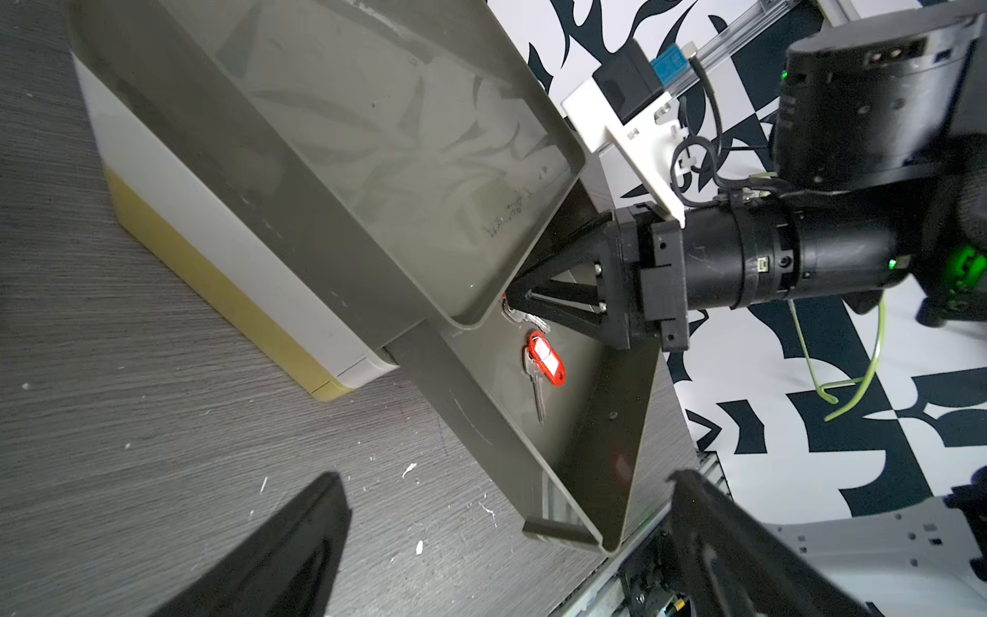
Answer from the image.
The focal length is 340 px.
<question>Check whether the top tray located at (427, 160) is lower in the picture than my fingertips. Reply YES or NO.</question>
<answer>NO.</answer>
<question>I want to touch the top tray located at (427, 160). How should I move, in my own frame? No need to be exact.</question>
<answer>1 inch to the left, then 3 inches up, then 5 inches forward.</answer>
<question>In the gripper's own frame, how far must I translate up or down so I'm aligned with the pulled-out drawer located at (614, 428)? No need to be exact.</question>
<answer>The gripper's vertical error to the pulled-out drawer located at (614, 428), expressed in its own frame, is 4 inches down.</answer>
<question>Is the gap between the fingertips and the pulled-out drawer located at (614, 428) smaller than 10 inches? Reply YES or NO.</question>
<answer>YES.</answer>
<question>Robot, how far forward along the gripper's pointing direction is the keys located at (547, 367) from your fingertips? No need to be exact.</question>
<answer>About 6 inches.</answer>
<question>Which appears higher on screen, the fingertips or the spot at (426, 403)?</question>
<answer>In the picture, the spot at (426, 403) appears higher than the fingertips.</answer>
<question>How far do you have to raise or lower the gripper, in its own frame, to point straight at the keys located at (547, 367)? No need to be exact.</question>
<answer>The up/down move of the end effector in its own frame that lines it up with the keys located at (547, 367) is 3 inches down.</answer>
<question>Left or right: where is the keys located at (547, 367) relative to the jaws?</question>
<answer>Right.</answer>
